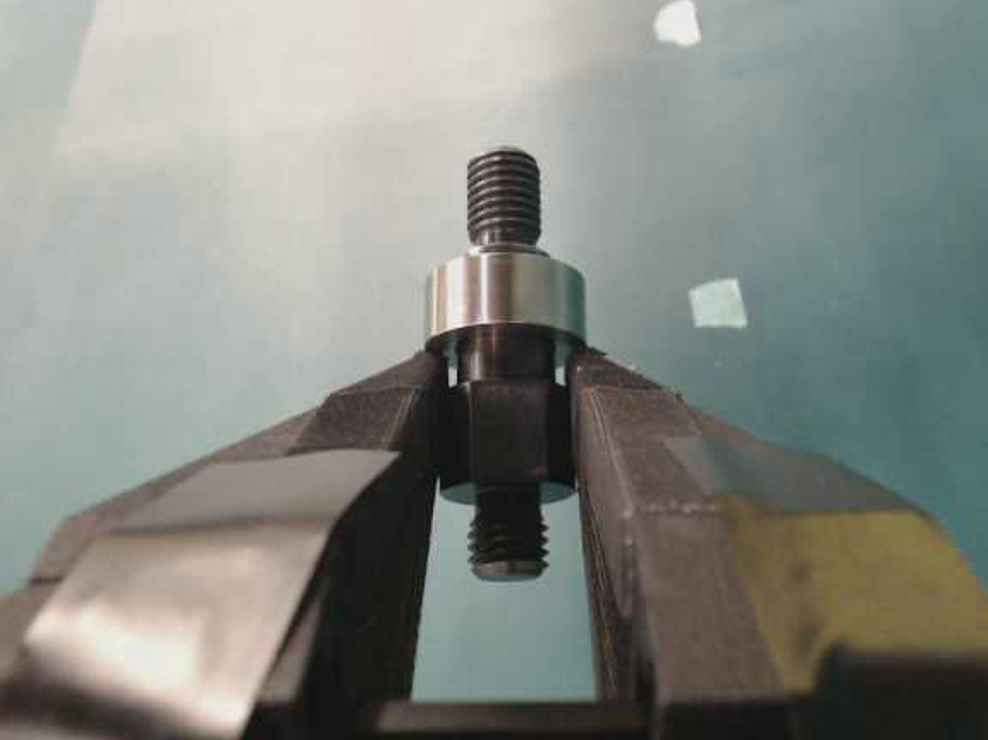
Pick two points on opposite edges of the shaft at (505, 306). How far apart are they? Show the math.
True span ≈ 6.2 cm
Endpoints: (505, 148), (505, 579)
Span in pixels = 579 − 148 = 431 px
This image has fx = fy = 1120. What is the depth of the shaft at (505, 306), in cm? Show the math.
Depth = focal length × true span / span in pixels = 1120 × 6.2 / 431 = 16.1 cm
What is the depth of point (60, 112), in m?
0.281
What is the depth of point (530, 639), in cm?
21.2
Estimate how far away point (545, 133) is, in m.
0.237
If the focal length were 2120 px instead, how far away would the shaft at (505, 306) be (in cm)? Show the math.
Depth = focal length × true span / span in pixels = 2120 × 6.2 / 431 = 30.5 cm
